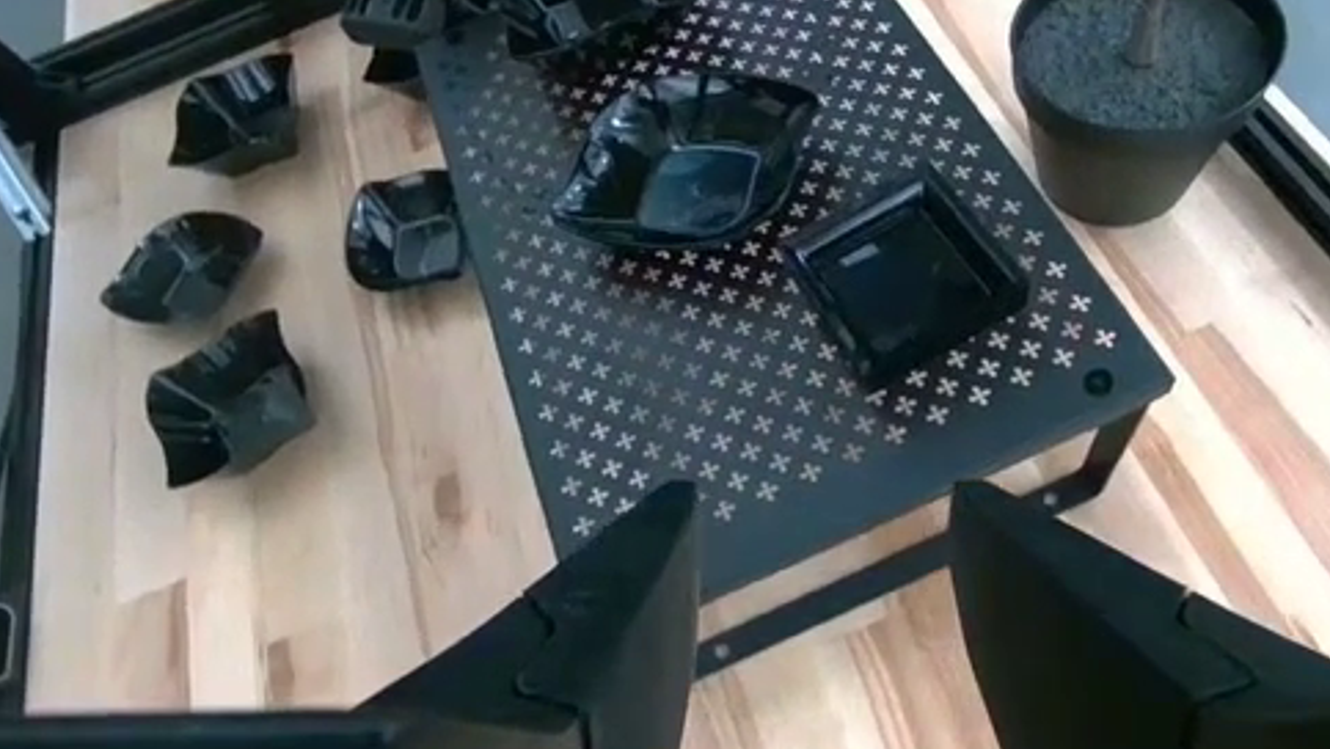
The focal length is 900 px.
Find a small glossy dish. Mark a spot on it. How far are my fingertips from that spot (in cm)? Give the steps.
Where the fingertips would meet: at (841, 515), depth ≈ 10.9 cm
Small glossy dish: at (689, 158), depth ≈ 34.7 cm
Ahead = object depth − fingertip depth = 34.7 − 10.9 = 23.8 cm
Right of the fingertips ≈ -3.6 cm
Down from the fingertips ≈ -9.8 cm
Total distance = √(ahead² + right² + down²) = √(23.8² + (-3.6)² + (-9.8)²) = 26.0 cm
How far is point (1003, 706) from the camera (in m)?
0.089
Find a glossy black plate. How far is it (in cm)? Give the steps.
Position in the image: (188, 262)
Opposite edges: (146, 320), (224, 213)
Apparent size = √((224 − 146)² + (320 − 213)²) = 132 px
True size ≈ 8.3 cm
Depth = focal length × true size ÷ apparent size = 900 × 8.3 ÷ 132 = 56.6 cm
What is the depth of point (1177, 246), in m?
0.469
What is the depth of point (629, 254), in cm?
36.2
